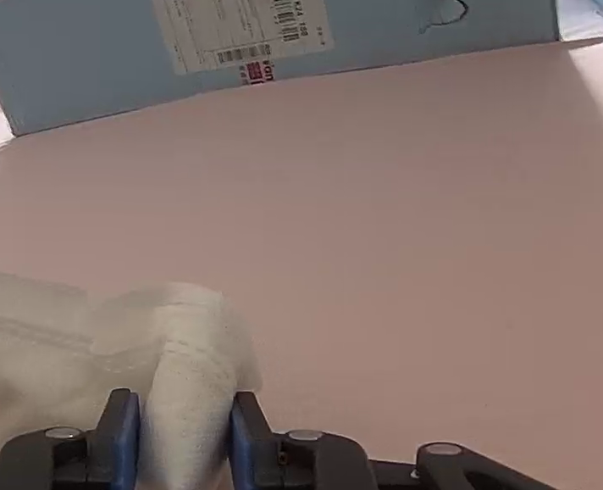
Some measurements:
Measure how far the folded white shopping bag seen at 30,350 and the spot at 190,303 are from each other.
4.3 cm

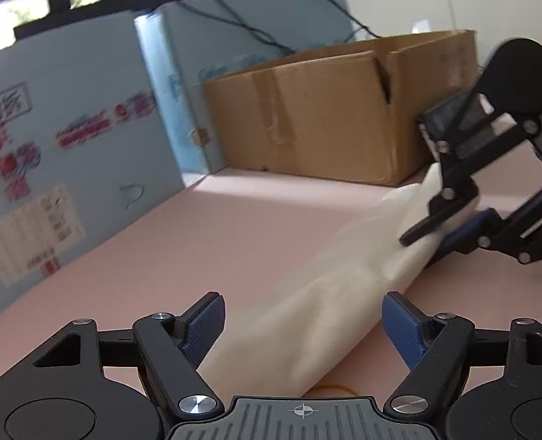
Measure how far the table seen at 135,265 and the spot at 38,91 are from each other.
24.1 cm

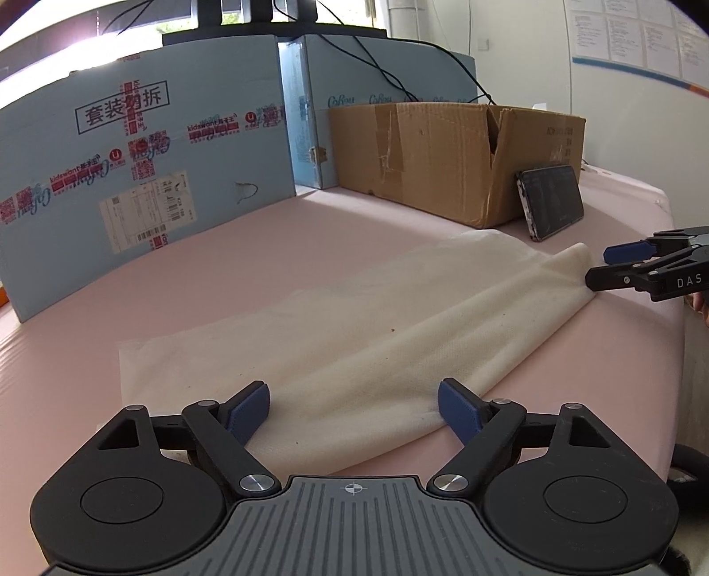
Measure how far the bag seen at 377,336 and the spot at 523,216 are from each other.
28.6 cm

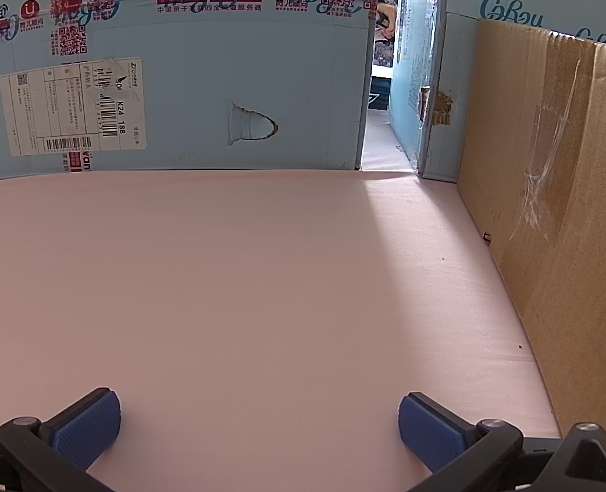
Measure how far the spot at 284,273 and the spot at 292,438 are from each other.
9.8 cm

